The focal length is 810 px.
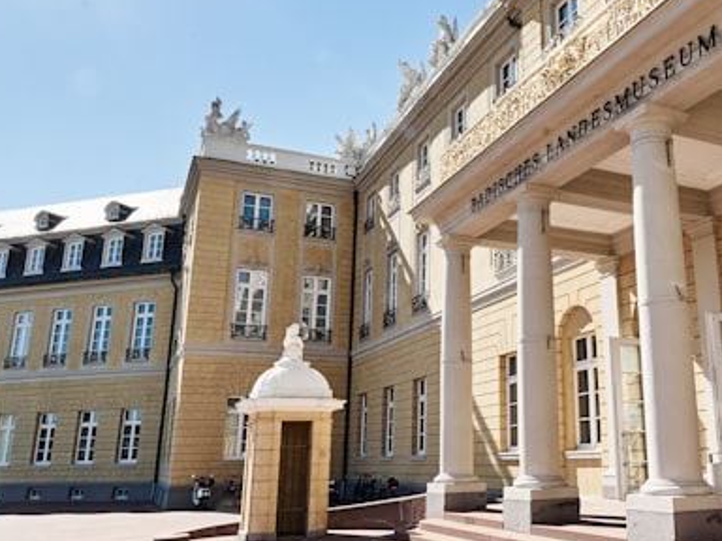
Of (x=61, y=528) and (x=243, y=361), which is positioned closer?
(x=61, y=528)

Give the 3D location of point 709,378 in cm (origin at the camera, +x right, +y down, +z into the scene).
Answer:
(465, 148, 1027)

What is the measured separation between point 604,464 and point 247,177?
17826mm

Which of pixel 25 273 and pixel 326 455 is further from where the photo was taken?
pixel 25 273

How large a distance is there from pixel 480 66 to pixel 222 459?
13974mm

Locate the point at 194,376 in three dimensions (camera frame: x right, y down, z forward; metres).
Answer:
(-4.55, 2.99, 26.18)

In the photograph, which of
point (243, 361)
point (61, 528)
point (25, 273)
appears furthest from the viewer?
point (25, 273)

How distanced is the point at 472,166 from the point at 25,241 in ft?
92.4

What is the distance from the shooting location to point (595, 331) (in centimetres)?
1384

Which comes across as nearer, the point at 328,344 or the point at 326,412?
the point at 326,412

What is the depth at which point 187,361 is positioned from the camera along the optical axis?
85.7 ft

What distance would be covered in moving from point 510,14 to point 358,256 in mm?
12703

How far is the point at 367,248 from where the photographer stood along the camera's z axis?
90.1ft

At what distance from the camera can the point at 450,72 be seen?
20.6 meters

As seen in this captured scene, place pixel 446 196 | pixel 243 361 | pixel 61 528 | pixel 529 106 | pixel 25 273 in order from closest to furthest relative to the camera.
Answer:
pixel 529 106 < pixel 446 196 < pixel 61 528 < pixel 243 361 < pixel 25 273

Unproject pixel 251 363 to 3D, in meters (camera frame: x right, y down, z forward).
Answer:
(-3.05, 2.73, 26.72)

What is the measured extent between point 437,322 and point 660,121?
12.7 meters

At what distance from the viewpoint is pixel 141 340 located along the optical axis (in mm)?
31165

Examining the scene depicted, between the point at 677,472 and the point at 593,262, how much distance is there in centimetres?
662

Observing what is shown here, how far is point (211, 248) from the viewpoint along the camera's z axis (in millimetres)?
27275

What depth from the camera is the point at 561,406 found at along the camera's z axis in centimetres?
1435

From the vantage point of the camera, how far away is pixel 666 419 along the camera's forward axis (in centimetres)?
734

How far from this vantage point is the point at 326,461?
14.3 m
